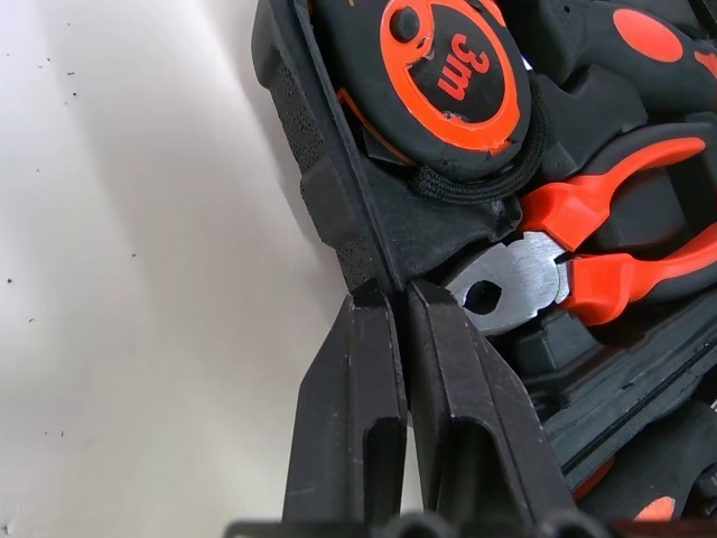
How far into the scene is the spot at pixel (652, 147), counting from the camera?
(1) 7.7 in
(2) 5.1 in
2
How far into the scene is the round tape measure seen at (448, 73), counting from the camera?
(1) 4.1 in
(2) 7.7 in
1
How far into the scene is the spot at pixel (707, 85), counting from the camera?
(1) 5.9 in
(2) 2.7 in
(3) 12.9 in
1
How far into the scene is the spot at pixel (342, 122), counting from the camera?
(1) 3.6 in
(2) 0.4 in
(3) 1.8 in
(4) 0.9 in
1
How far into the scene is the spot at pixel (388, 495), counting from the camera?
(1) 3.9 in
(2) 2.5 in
2
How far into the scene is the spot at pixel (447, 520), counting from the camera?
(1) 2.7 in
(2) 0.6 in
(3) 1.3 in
1
